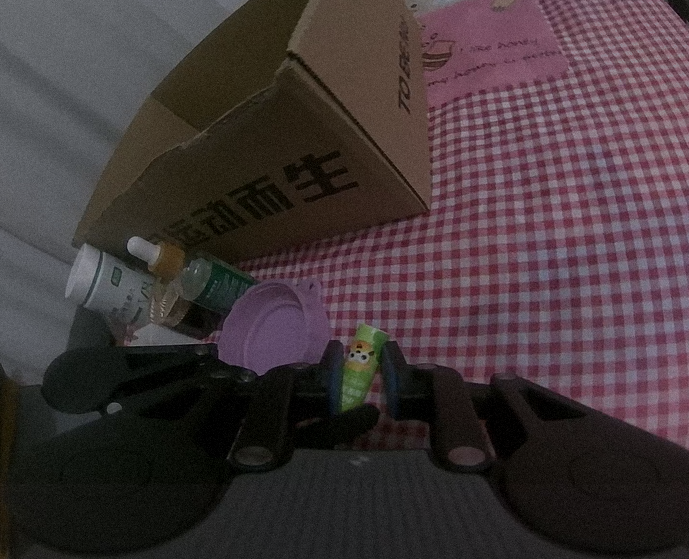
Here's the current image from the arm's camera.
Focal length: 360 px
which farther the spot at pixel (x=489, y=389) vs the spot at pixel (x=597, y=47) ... The spot at pixel (x=597, y=47).
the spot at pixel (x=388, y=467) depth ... 0.056 m.
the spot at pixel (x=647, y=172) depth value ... 0.112 m.
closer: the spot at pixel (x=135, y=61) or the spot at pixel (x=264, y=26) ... The spot at pixel (x=264, y=26).
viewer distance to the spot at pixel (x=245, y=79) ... 0.327 m.
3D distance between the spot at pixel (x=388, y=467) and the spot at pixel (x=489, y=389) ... 0.044 m.
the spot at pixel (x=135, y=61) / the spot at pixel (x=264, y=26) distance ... 1.305 m.
